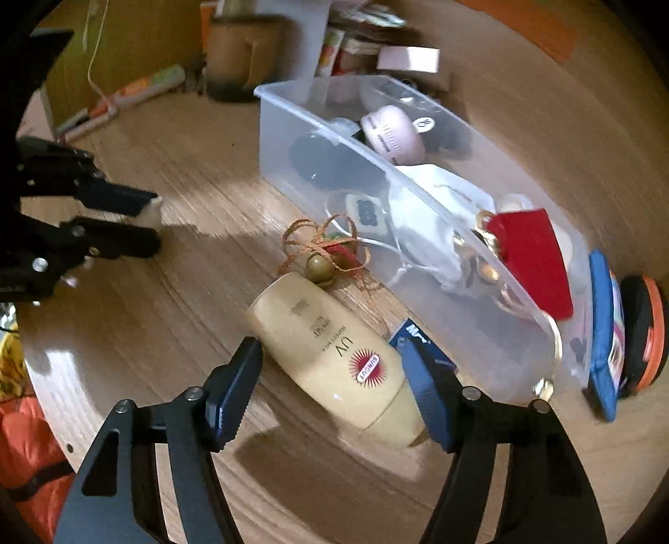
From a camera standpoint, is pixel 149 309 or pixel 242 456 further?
pixel 149 309

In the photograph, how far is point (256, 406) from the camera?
0.365 ft

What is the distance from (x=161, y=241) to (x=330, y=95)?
16.9 cm

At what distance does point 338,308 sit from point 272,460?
8.3 centimetres

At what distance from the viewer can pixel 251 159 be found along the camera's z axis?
194mm

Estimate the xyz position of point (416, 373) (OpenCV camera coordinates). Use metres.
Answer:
(0.035, 0.038, 0.095)

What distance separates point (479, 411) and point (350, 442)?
0.075 metres

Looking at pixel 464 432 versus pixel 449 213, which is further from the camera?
pixel 449 213

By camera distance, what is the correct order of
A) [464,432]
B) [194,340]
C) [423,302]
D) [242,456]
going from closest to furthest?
[464,432]
[242,456]
[194,340]
[423,302]

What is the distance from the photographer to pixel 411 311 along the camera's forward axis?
0.158 meters

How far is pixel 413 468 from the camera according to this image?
0.109 m

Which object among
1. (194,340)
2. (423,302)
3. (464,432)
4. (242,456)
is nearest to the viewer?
(464,432)

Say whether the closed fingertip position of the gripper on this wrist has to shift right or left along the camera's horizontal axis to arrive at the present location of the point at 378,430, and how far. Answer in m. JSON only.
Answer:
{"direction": "right", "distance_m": 0.020}

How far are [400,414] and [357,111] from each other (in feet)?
0.814

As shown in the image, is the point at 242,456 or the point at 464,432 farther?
the point at 242,456

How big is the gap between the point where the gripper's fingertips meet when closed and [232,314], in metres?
0.056

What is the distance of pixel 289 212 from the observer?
0.174 metres

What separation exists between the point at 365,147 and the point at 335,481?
0.531 ft

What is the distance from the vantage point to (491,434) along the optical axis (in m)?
0.052

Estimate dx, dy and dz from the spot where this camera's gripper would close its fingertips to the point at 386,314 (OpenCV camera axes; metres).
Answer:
(0.033, -0.014, 0.024)

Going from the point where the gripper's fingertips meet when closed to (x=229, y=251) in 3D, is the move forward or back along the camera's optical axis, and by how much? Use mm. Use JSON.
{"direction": "forward", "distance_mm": 19}

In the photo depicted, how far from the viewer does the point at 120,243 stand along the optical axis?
9.6 cm

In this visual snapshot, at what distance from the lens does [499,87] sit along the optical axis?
0.197 meters

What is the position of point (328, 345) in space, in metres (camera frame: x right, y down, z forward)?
(-0.001, 0.029, 0.110)

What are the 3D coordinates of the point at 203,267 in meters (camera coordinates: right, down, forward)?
(-0.075, -0.006, 0.139)

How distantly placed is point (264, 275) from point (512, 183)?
0.731 ft

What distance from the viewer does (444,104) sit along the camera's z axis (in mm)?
262
